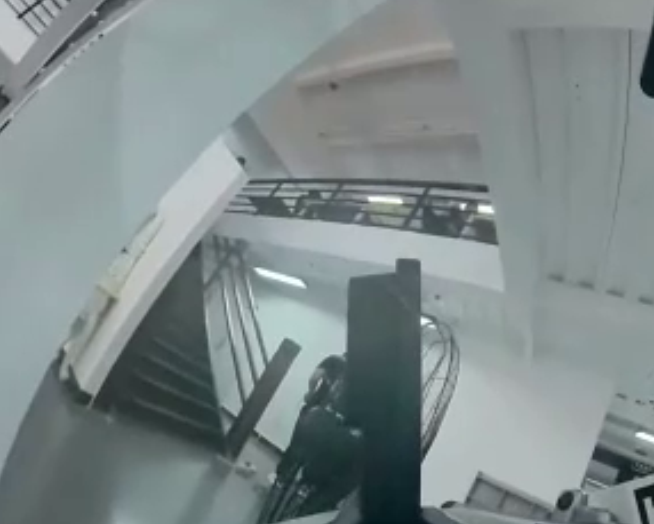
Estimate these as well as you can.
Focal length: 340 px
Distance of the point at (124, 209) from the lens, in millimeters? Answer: ~468 mm
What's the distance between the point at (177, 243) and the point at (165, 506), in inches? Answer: ~72.7 in
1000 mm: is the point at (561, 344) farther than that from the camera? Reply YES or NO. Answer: YES
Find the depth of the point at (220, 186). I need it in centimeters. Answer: ~270.5 cm
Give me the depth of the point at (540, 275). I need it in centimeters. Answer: ~243.8 cm
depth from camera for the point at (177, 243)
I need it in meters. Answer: ~2.464 m
